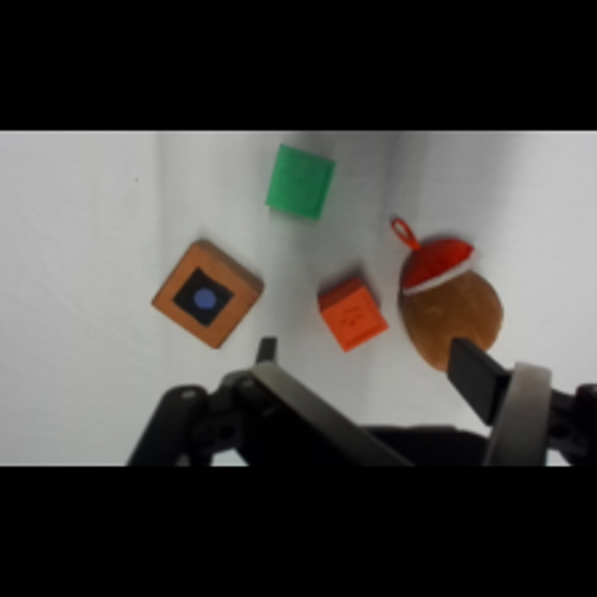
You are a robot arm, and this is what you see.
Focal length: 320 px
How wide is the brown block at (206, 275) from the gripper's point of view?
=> That'd be about 0.086 m.
